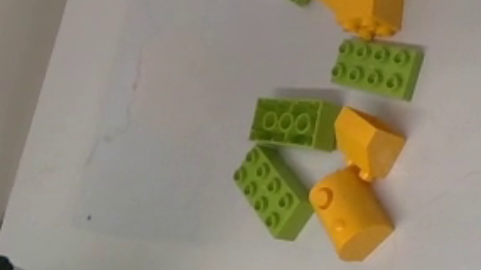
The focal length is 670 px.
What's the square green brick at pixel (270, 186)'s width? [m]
Probably around 0.035m.
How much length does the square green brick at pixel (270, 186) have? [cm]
My estimate is 6.5cm.
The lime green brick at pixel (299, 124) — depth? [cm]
44.4cm.
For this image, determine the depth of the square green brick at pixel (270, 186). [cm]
Roughly 44.3cm.
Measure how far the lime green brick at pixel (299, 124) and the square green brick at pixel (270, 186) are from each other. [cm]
Around 4.6cm, point to point.
